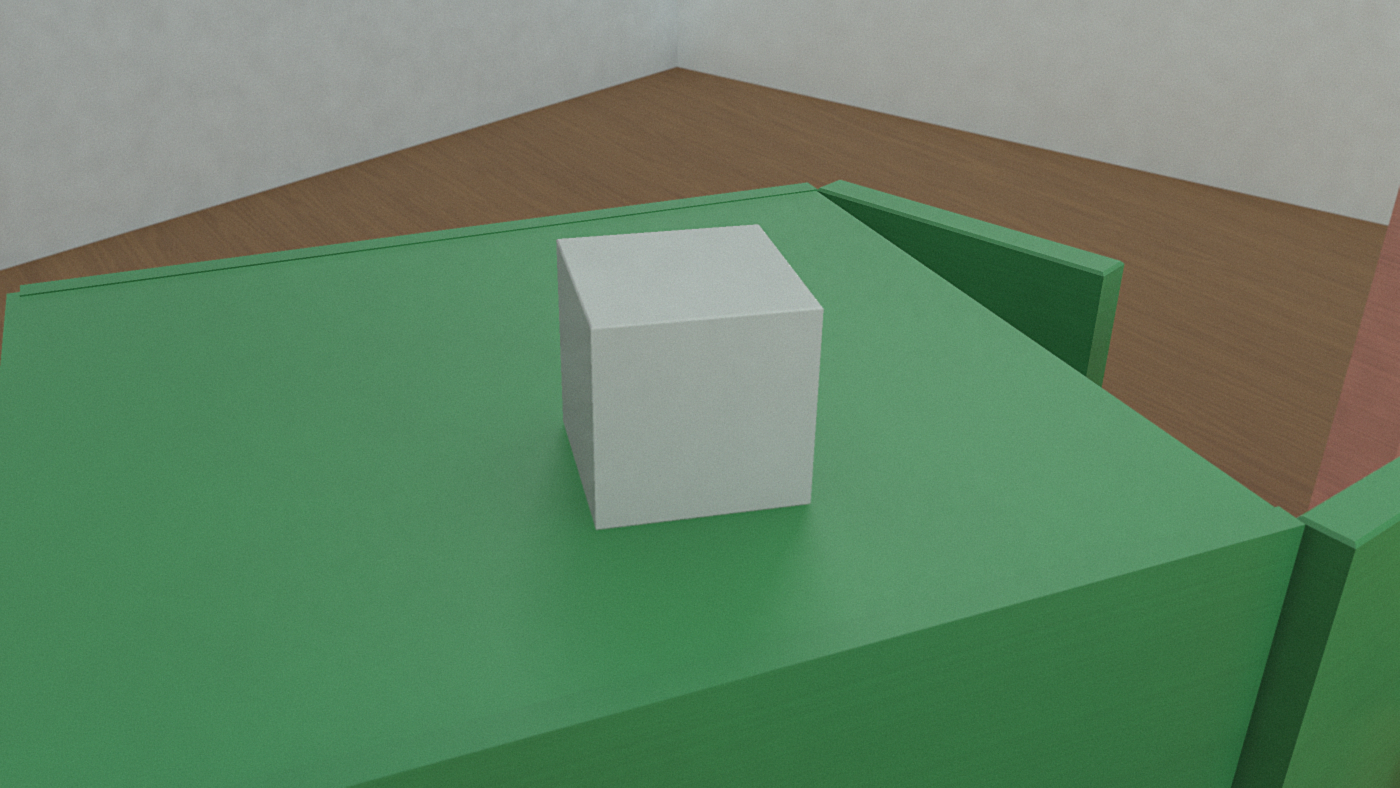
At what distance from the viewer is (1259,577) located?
28.4 centimetres

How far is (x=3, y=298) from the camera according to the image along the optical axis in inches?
100.09

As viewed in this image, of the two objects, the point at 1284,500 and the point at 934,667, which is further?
the point at 1284,500

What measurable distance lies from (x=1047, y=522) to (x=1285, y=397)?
219.9 centimetres

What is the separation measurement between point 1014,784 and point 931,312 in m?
0.14

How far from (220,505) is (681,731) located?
0.381ft

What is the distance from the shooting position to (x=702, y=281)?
0.899 feet

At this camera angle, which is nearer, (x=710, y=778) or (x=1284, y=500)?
(x=710, y=778)

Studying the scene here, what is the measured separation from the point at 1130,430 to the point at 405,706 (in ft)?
0.61

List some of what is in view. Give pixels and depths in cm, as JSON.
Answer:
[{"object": "cube", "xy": [687, 373], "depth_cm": 26.3}]

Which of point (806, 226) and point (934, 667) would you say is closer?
point (934, 667)

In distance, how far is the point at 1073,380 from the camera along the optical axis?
34.0 centimetres

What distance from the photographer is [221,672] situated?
0.771ft

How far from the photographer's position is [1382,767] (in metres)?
0.35

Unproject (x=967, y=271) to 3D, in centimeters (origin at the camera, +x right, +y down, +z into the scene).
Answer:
(8.9, -4.1, 43.6)

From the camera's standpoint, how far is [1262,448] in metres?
2.12

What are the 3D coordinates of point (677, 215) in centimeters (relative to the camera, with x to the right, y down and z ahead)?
(-0.8, -6.0, 44.0)

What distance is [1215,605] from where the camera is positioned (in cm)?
28.2
